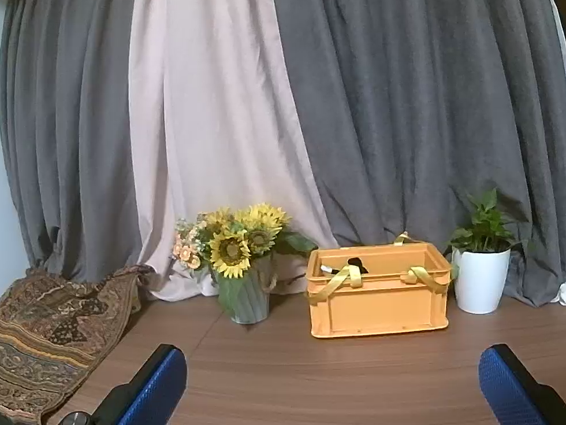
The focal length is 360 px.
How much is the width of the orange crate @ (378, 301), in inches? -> 11.5
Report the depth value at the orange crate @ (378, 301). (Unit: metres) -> 0.705
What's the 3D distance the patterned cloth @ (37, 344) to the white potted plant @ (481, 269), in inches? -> 42.8
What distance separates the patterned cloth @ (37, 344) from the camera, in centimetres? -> 63.3
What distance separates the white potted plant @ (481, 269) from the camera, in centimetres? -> 72.4
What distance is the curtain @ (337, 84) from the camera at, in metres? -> 0.760
